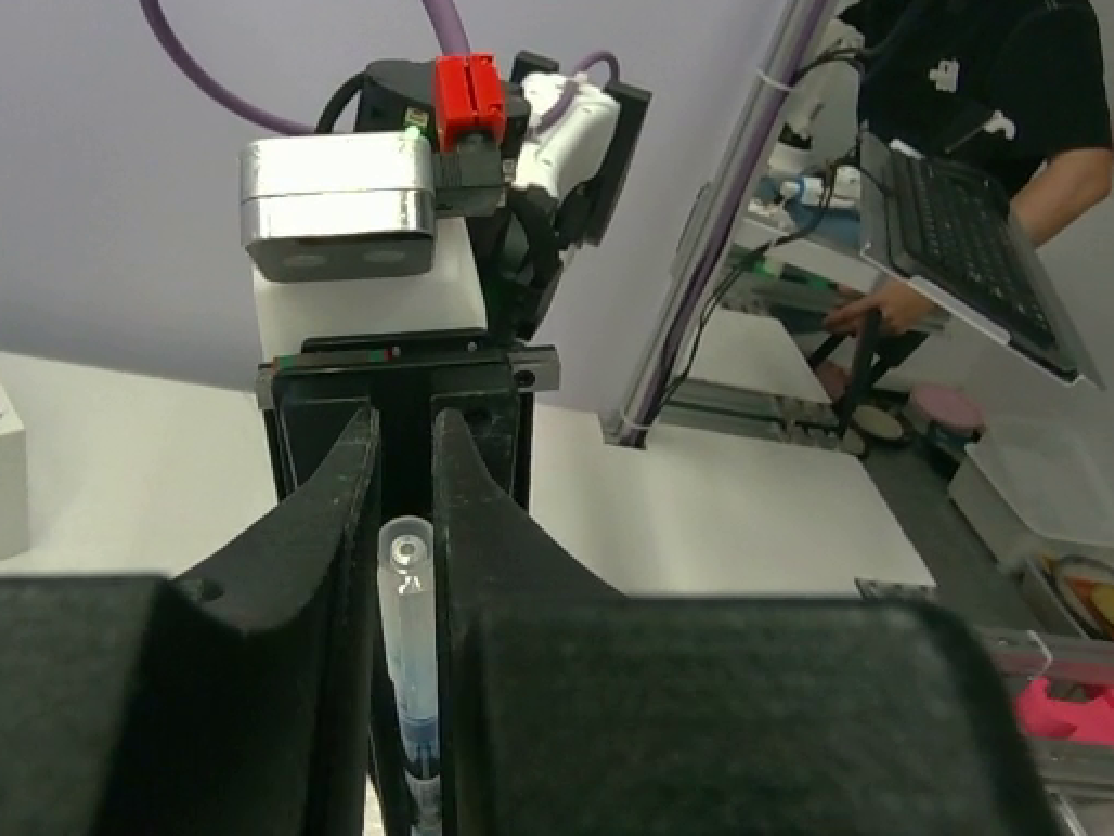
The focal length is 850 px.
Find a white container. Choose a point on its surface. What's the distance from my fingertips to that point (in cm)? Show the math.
Where the fingertips would meet: pixel (402, 462), depth ≈ 14.8 cm
White container: pixel (1030, 490), depth ≈ 233.0 cm
Ahead = object depth - fingertip depth = 233.0 - 14.8 = 218.2 cm
Right of the fingertips ≈ 163.0 cm
Down from the fingertips ≈ 44.3 cm
Straight-line distance = √(ahead² + right² + down²) = √(218.2² + 163.0² + 44.3²) = 275.9 cm
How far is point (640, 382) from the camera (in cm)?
93.2
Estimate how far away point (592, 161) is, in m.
0.520
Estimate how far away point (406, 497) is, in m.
0.229
